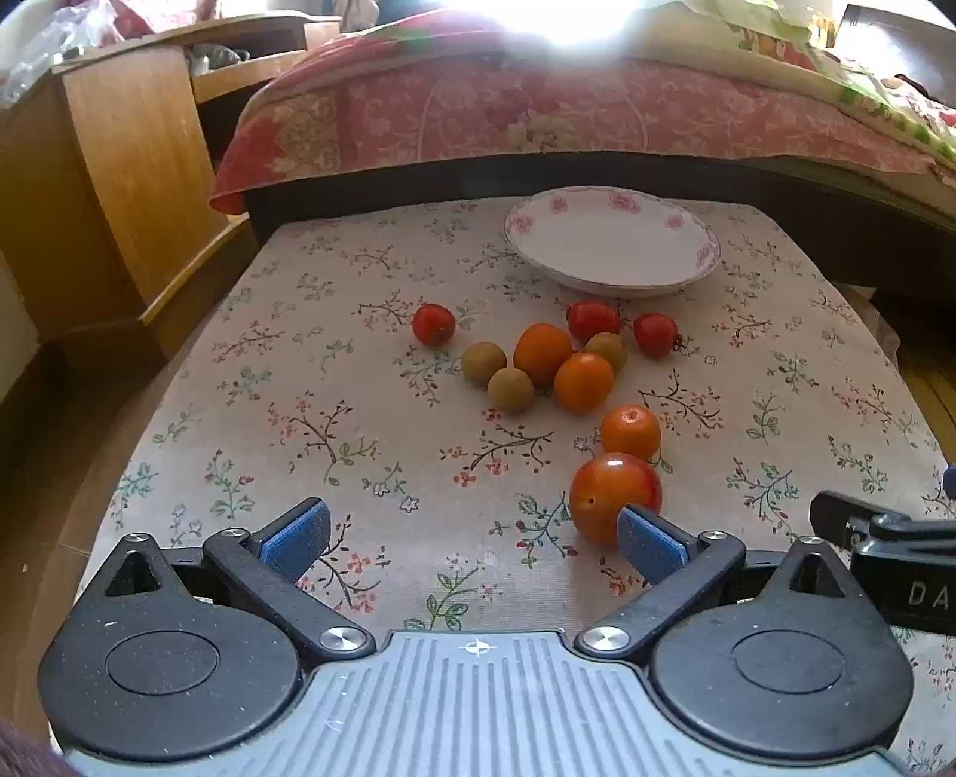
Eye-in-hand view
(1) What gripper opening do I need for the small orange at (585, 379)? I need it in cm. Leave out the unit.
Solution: 3.6
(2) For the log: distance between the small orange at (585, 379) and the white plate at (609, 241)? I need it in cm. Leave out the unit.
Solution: 19.8
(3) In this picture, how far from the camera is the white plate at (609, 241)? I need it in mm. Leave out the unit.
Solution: 375
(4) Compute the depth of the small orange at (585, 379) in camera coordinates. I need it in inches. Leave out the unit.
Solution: 9.5
